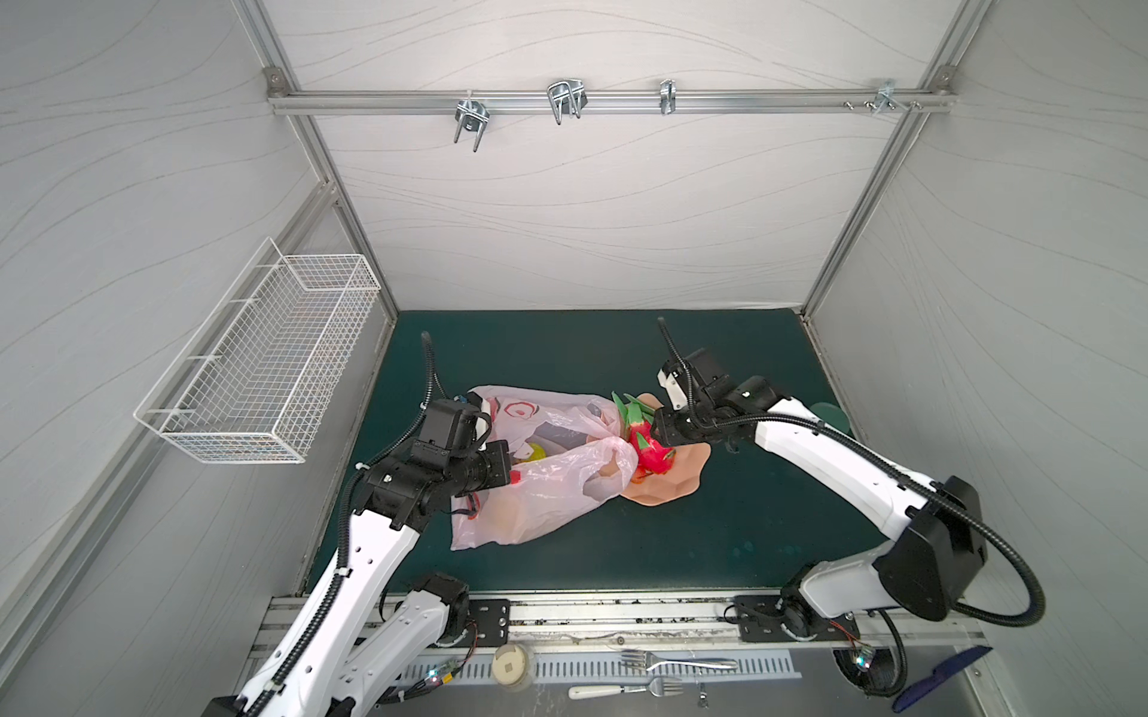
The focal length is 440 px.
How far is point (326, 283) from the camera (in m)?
0.82
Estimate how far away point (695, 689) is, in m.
0.69
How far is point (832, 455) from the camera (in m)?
0.49
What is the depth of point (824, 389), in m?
1.09
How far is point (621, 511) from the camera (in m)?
0.88
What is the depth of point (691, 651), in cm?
72.6
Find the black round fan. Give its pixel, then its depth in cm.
(871, 668), 73.4 cm
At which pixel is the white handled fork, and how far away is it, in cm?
(660, 686), 69.9 cm
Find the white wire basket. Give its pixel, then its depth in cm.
(285, 334), 75.9 cm
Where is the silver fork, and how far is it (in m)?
(650, 661), 0.699 m
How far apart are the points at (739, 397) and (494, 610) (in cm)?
56.0
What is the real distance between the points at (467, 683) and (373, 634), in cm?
24.5
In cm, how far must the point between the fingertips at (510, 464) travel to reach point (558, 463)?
8.9
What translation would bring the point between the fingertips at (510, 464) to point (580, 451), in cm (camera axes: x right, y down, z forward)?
11.8, -2.9, -2.8
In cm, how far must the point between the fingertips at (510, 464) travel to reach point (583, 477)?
13.1
